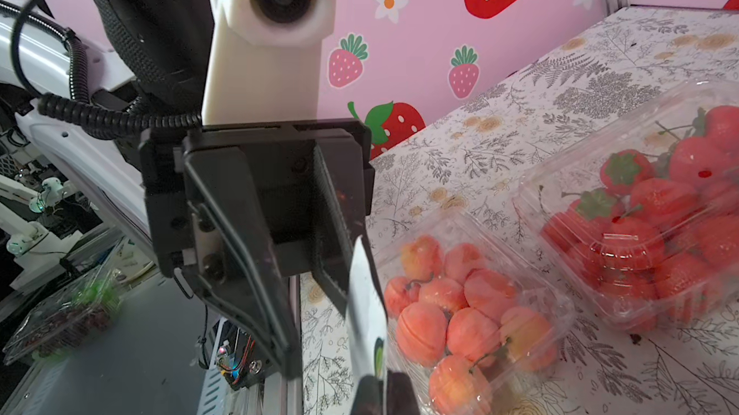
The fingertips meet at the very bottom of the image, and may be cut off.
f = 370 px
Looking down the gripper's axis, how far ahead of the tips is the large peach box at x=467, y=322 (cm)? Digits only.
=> 16.5
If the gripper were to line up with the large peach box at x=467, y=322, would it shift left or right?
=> right
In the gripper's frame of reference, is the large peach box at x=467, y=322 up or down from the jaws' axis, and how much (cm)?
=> 14.1 down
